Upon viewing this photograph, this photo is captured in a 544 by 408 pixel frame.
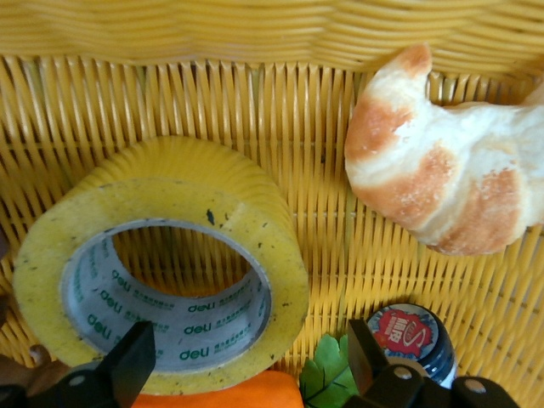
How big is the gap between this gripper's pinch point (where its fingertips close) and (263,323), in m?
0.025

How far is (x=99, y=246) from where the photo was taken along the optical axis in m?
0.146

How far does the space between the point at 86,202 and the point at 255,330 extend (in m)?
0.088

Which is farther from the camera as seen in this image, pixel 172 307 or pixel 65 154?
pixel 172 307

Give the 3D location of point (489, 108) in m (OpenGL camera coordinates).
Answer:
(0.081, 0.036, -0.122)

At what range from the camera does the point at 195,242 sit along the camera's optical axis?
176mm

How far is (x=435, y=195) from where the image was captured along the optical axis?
0.394 ft

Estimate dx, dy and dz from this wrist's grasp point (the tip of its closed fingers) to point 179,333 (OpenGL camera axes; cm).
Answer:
(-3.7, -0.6, -0.3)

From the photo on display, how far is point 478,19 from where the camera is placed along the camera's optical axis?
0.099m

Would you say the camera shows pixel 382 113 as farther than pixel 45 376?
No

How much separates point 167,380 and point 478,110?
0.174 m

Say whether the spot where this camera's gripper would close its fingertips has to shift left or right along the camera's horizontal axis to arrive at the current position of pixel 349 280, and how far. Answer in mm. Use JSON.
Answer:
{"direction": "right", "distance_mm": 55}

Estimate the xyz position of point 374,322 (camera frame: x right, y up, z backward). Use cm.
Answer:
(6.1, -7.1, -19.8)

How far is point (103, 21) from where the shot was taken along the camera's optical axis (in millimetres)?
97

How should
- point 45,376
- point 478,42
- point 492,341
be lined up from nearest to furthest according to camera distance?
point 478,42 < point 45,376 < point 492,341

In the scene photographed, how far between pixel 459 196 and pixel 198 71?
11.3 centimetres

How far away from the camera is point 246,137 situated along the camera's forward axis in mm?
151

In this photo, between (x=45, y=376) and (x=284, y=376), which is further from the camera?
(x=284, y=376)

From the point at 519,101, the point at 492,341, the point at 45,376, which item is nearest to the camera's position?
the point at 519,101

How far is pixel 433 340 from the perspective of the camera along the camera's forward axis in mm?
177

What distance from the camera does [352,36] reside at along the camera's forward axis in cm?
11.0

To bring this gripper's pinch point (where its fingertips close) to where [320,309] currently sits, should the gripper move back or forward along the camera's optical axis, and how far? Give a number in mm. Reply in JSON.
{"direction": "forward", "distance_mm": 41}

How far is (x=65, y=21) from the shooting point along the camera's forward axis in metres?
0.098

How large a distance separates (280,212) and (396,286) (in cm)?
10.7

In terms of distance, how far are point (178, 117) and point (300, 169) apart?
0.061 m

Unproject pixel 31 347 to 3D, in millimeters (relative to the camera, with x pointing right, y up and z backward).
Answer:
(-144, -84, -194)

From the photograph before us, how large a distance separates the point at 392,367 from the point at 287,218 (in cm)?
6.8
